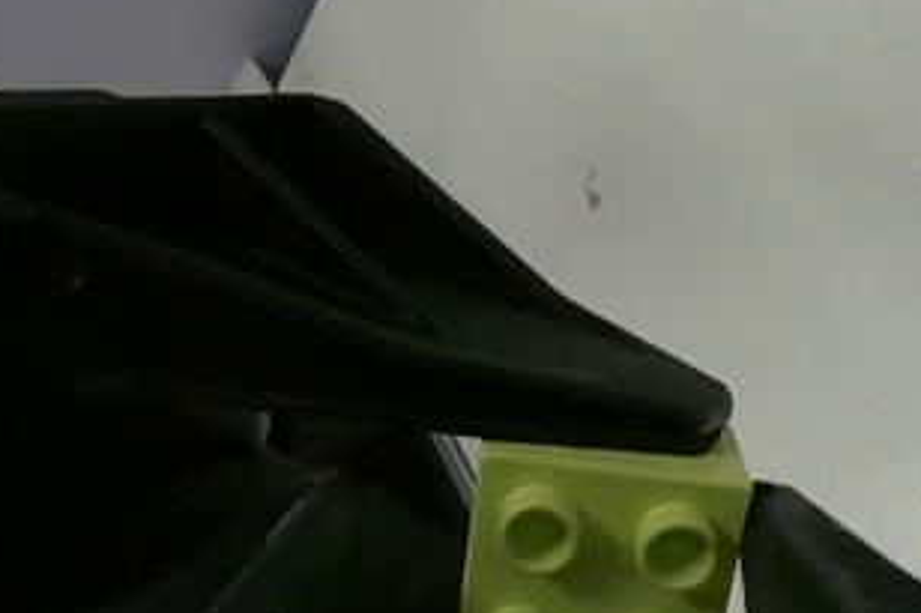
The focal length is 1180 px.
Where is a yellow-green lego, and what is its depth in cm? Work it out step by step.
Pixel: (602, 572)
Endpoints: (467, 542), (731, 577)
Apparent size = sqrt((731 - 467)**2 + (577 - 542)**2) = 266 px
Physical size ~ 3.1 cm
Distance = focal length * physical size / apparent size = 1180 * 3.1 / 266 = 13.8 cm
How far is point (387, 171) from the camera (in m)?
0.168
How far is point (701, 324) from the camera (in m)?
0.447
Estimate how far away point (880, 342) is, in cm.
38.7
